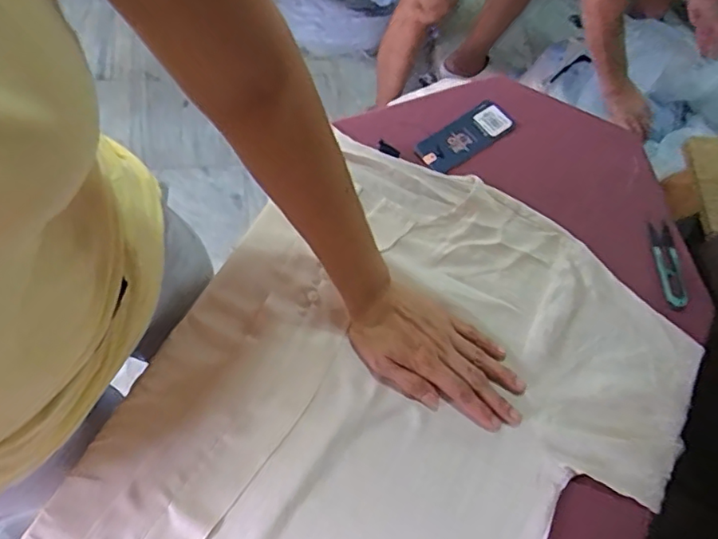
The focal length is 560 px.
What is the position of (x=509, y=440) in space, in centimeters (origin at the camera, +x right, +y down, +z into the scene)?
(13.6, 15.5, 50.5)

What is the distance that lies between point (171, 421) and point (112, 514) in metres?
0.086

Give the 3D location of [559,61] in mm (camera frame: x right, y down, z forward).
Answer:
(478, -495, 1332)

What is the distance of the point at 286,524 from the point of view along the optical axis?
0.474 metres

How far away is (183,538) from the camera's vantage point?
1.526 ft

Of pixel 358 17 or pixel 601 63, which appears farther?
pixel 358 17

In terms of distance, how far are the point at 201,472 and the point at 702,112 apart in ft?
4.463

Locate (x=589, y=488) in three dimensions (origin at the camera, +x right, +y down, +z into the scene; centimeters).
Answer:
(20.7, 19.6, 50.0)

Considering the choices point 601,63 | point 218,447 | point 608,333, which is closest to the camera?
point 218,447

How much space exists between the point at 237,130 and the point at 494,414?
1.091ft

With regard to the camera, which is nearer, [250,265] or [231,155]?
[250,265]

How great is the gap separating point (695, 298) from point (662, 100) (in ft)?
3.150

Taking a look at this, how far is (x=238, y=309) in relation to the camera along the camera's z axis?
0.544 metres

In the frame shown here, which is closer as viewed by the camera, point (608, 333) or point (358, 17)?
point (608, 333)

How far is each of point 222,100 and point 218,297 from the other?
0.237 meters

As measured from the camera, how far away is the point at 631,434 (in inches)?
19.94

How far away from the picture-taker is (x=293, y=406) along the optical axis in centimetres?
51.4

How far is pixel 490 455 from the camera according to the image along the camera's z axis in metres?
0.499

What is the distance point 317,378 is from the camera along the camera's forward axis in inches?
20.61

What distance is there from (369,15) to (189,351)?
1233mm

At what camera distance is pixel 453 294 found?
55.9 cm

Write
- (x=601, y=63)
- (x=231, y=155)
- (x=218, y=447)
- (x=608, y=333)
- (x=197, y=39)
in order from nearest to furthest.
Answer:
(x=197, y=39)
(x=218, y=447)
(x=608, y=333)
(x=601, y=63)
(x=231, y=155)

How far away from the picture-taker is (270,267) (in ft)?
1.846
